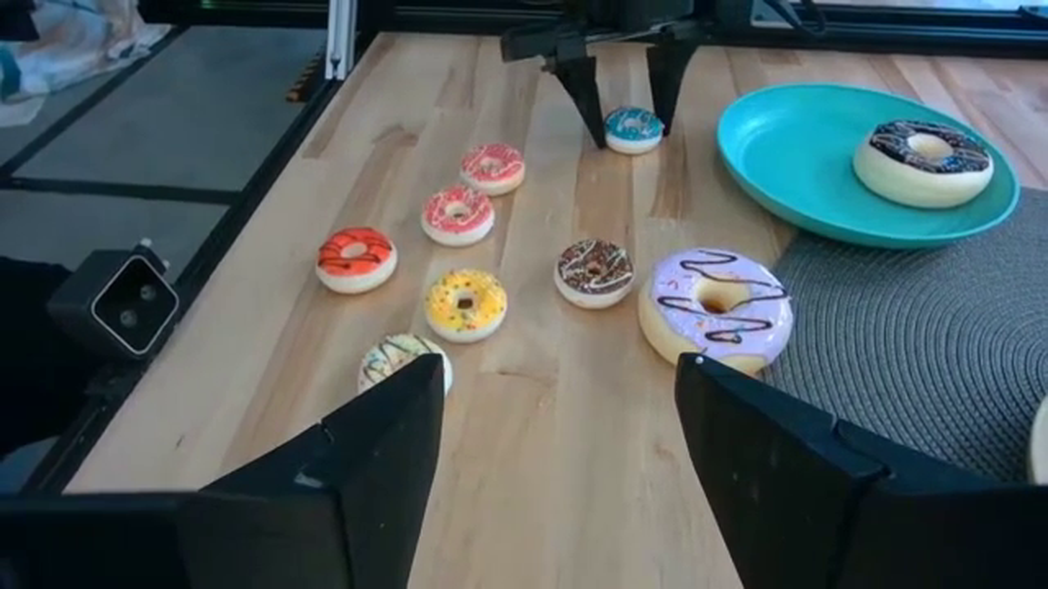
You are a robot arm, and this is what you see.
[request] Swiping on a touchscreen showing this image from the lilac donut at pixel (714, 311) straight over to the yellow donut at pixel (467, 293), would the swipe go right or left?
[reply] left
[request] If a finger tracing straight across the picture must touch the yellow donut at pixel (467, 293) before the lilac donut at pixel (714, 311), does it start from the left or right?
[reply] left
